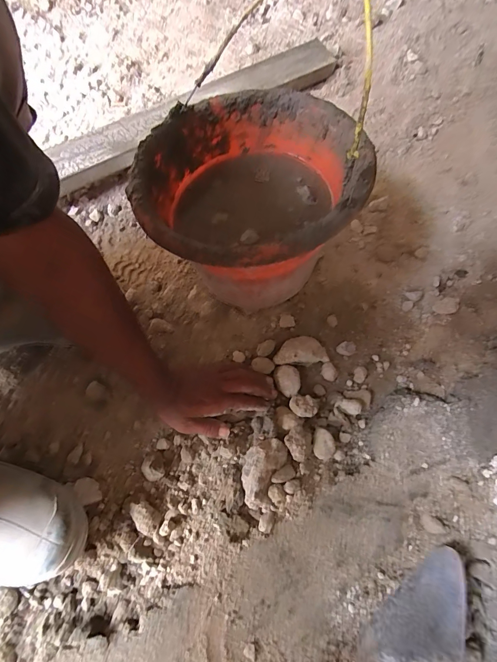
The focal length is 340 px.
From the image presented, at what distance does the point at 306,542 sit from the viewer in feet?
1.286

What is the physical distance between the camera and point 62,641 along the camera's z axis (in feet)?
1.208

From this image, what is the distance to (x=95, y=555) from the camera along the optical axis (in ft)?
1.362

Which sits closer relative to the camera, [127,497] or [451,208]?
[127,497]

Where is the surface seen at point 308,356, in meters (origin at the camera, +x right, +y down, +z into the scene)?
(0.083, 0.036, 0.475)

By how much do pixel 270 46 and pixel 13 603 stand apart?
1.110 meters

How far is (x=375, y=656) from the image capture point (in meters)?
0.347

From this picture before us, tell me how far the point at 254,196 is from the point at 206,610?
513mm

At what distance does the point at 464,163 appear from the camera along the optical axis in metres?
0.654

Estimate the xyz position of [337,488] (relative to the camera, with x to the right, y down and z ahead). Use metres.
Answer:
(0.107, 0.190, 0.412)

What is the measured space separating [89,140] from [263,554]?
2.307 feet

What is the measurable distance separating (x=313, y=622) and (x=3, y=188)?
1.601ft

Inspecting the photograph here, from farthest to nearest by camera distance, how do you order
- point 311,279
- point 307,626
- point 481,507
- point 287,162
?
point 311,279
point 287,162
point 481,507
point 307,626

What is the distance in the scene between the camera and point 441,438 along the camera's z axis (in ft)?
1.405

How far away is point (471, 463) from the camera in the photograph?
0.418 metres

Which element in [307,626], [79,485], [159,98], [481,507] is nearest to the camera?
[307,626]

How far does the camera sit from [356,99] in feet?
2.369

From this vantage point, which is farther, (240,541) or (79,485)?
(79,485)

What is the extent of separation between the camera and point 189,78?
2.600 feet

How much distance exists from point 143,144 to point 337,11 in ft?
2.539

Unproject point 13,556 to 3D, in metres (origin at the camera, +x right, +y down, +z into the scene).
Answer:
(-0.260, 0.249, 0.377)

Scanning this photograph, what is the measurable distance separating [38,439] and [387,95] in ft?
2.926

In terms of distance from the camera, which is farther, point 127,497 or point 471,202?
point 471,202
